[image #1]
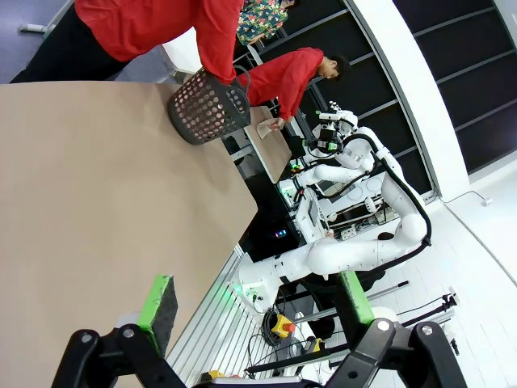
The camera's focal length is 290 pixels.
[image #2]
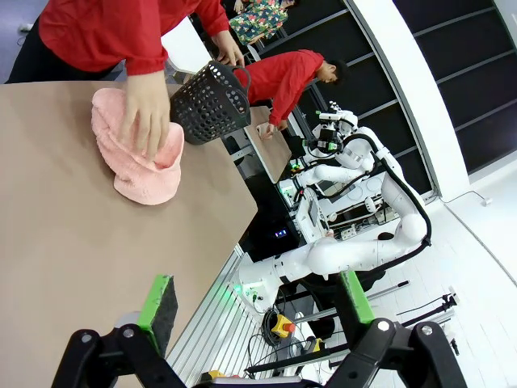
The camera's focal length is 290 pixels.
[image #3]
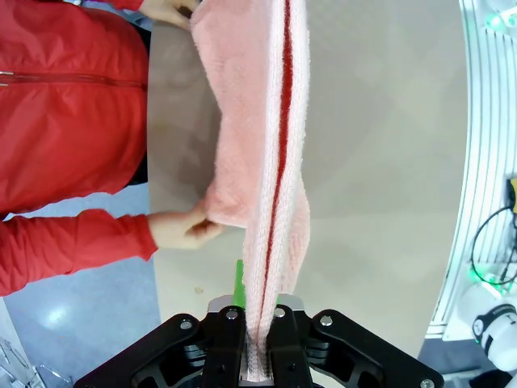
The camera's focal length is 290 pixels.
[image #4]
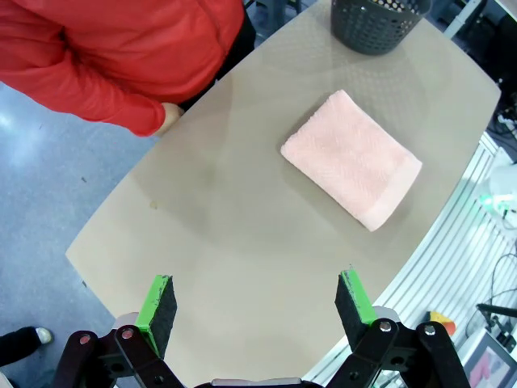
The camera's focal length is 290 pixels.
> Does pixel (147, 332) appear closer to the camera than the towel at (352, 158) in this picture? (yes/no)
Yes
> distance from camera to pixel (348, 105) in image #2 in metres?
4.51m
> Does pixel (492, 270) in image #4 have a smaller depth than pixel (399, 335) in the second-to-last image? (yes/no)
No
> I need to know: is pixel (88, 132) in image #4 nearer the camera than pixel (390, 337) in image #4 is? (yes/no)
No
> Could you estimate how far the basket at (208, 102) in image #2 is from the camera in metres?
0.81m
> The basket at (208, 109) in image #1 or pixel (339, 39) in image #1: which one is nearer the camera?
The basket at (208, 109) in image #1
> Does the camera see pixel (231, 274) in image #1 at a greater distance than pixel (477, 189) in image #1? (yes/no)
No
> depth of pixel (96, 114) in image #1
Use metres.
0.57m
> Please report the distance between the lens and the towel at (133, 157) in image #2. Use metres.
0.55m
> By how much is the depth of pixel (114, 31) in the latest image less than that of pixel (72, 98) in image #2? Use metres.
0.17m
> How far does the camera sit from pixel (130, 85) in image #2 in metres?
0.46m
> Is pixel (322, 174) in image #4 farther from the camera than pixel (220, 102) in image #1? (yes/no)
No
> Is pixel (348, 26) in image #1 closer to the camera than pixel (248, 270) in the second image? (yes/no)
No
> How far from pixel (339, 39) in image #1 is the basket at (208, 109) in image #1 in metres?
4.26m
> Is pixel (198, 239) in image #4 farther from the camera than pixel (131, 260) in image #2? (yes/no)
Yes
